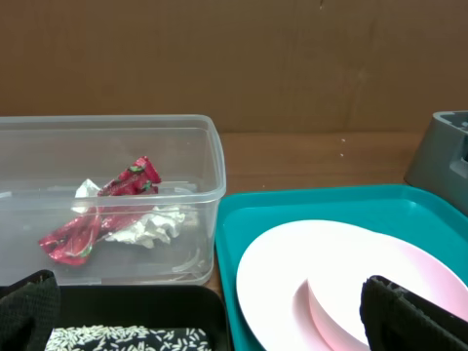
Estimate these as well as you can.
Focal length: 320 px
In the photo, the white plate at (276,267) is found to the right of the gripper.
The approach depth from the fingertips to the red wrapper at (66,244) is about fifteen centimetres.
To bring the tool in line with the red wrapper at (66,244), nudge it left.
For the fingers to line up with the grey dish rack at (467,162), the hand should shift thirty-two centimetres to the right.
